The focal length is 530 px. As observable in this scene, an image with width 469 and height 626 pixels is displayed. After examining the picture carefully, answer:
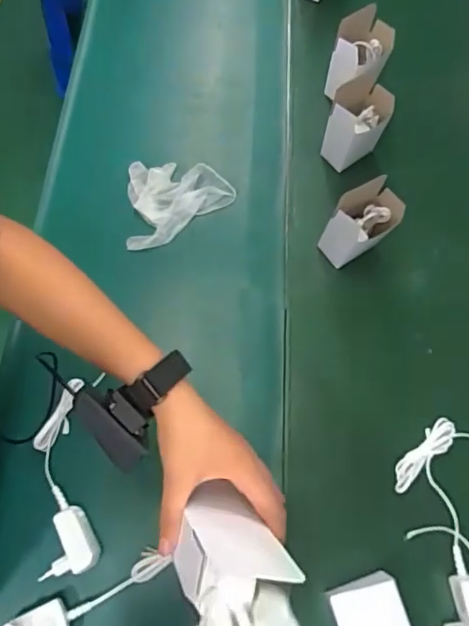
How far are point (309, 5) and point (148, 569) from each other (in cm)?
88.2

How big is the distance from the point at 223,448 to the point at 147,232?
0.376 m

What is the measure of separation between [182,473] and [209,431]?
3.6 cm

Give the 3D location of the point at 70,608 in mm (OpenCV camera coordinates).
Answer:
(-169, 293, 570)

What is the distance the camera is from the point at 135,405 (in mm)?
417

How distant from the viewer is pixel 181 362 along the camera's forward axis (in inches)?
17.18

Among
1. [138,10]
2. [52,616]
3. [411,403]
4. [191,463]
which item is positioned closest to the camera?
[191,463]

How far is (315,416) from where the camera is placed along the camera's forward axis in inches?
28.33

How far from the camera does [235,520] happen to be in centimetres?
42.0

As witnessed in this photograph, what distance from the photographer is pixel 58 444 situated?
626 mm

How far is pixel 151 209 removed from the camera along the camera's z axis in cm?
71.5

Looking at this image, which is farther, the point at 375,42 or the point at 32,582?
the point at 375,42

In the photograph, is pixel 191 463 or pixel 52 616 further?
pixel 52 616

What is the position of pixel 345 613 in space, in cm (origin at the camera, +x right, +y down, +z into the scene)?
(10.1, 28.1, 56.7)

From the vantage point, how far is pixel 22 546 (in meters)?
0.603

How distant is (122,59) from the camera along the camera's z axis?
3.016 feet

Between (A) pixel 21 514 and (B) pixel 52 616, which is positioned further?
(A) pixel 21 514

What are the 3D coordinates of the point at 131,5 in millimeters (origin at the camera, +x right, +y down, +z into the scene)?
(-196, -588, 918)

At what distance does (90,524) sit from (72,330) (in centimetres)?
27.0

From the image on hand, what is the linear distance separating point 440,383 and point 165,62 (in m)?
0.704

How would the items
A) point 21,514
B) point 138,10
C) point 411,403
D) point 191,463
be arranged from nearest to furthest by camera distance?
point 191,463 < point 21,514 < point 411,403 < point 138,10

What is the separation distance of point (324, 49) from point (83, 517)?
2.720 feet

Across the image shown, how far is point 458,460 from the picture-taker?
2.502ft
